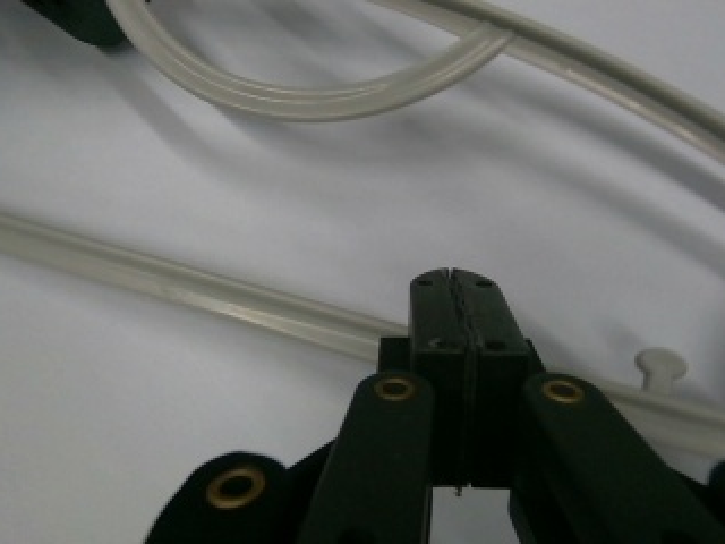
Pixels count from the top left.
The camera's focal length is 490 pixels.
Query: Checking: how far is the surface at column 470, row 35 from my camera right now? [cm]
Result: It's 14.2 cm away.
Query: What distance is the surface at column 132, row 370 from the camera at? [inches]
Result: It's roughly 5.5 in from the lens.
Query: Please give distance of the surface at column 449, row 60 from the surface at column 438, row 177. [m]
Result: About 0.034 m.
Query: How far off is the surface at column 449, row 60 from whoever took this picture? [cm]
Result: About 14.1 cm.
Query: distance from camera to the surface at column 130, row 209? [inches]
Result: Roughly 6.2 in from the viewpoint.
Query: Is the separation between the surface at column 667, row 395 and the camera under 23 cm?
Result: Yes
